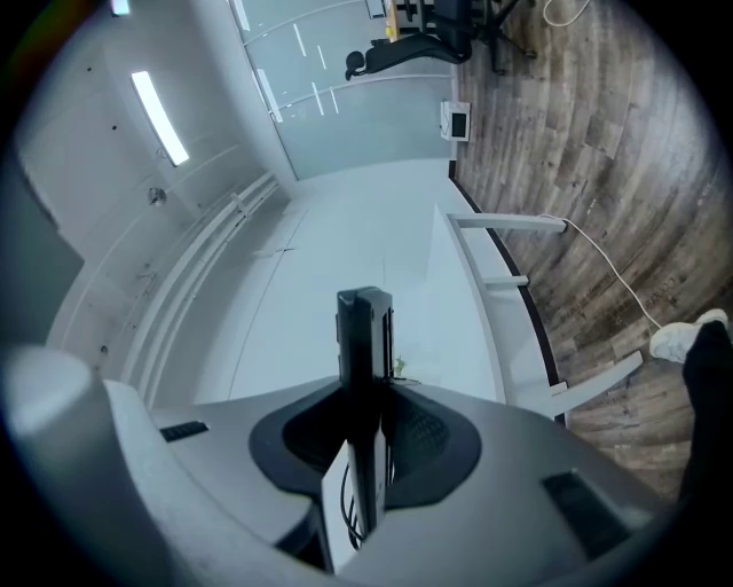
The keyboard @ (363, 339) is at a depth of 8.5 cm.
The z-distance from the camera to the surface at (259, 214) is 275.7 cm.
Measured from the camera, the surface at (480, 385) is 36.0 cm away.
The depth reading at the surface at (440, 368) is 86.4 cm.
